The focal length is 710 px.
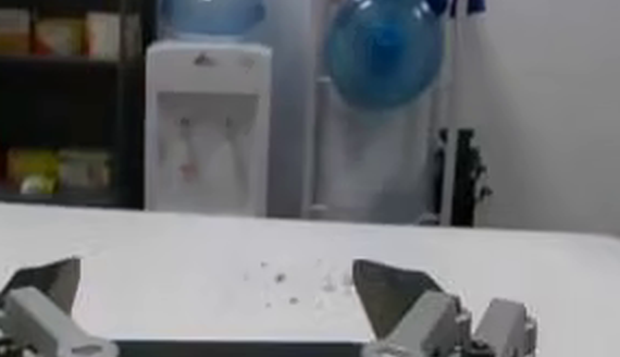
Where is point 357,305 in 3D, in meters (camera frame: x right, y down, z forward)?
(0.033, 0.095, 0.565)

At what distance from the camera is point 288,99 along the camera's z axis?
2.039 meters

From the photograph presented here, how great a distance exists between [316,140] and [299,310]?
4.884 feet

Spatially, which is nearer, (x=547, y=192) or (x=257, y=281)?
(x=257, y=281)

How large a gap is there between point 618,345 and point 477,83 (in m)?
1.585

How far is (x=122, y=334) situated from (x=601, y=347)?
325 mm

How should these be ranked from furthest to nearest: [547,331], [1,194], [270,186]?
[270,186] → [1,194] → [547,331]

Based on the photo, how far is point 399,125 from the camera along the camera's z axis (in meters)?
2.095

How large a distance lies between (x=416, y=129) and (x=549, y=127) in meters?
0.353

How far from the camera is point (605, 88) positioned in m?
2.076

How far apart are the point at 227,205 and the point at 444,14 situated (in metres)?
0.690

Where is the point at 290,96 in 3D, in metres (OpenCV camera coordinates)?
(-0.062, -0.233, 2.039)

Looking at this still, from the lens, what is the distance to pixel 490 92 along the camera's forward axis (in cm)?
206.8

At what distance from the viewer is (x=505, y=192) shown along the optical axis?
2.141 meters

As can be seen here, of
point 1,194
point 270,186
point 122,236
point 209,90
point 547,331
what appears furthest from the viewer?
point 270,186

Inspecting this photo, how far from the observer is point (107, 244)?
639 millimetres

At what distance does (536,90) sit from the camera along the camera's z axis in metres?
2.072

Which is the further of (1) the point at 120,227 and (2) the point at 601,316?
(1) the point at 120,227

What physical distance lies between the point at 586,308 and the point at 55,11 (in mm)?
1791

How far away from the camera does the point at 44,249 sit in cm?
62.0

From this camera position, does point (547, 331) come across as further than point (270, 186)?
No

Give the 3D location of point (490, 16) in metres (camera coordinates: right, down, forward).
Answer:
(0.481, -0.445, 2.016)

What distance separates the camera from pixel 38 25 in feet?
6.234
